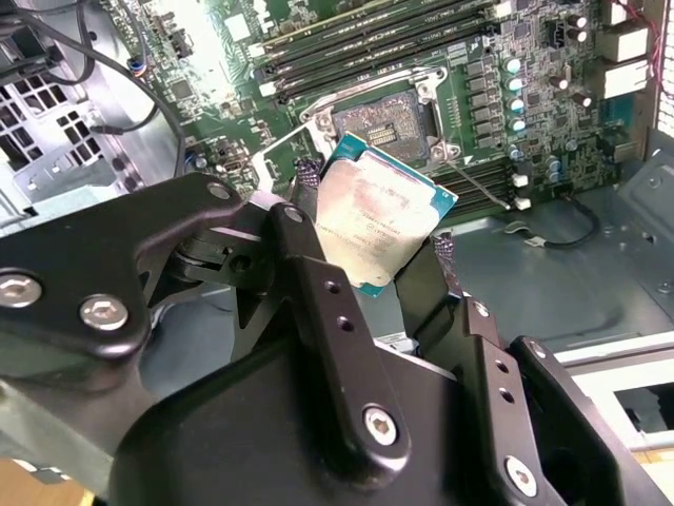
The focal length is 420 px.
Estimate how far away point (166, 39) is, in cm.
26.6
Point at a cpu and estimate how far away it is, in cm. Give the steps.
Pixel: (384, 216)
Endpoints: (318, 187), (418, 248)
Apparent size = sqrt((418 - 318)^2 + (248 - 187)^2) = 117 px
Physical size: about 4.3 cm
Distance = focal length * physical size / apparent size = 420 * 4.3 / 117 = 15.4 cm
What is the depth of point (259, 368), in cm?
6.9
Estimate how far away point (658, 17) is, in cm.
22.6
